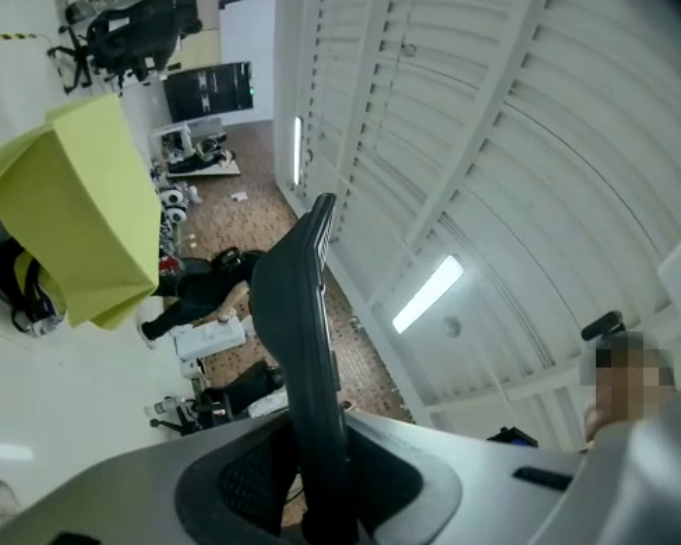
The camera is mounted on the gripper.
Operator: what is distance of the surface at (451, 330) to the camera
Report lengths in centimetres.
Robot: Somewhere near 168 cm.
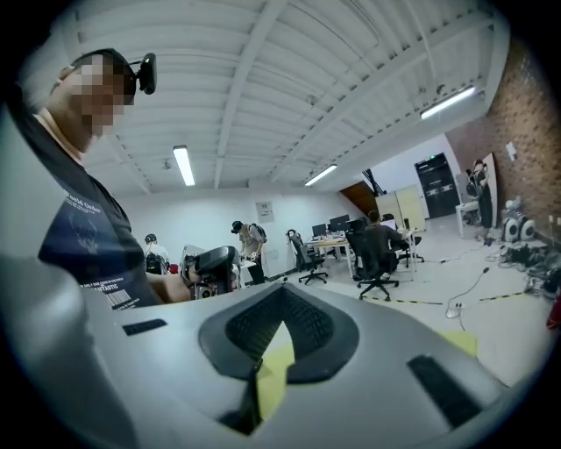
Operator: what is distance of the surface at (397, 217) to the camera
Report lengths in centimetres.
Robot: Somewhere near 410 cm.
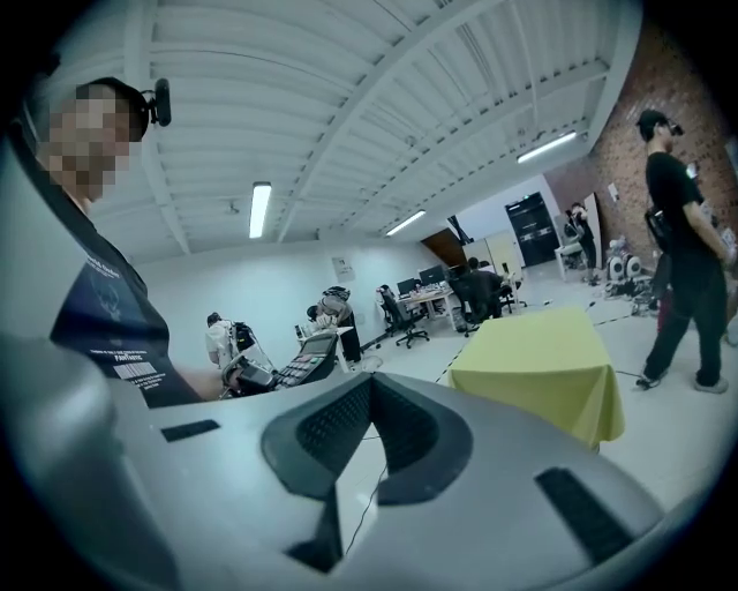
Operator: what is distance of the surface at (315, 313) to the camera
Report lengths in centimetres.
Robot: Somewhere near 304 cm.
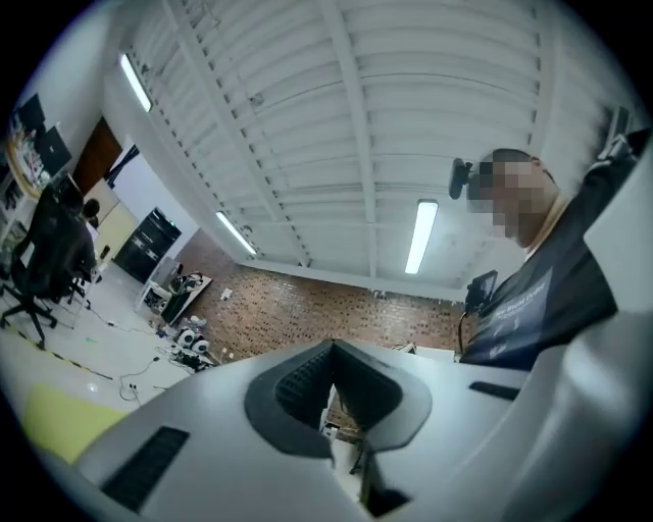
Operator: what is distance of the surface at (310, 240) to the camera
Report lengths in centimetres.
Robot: Somewhere near 283 cm.
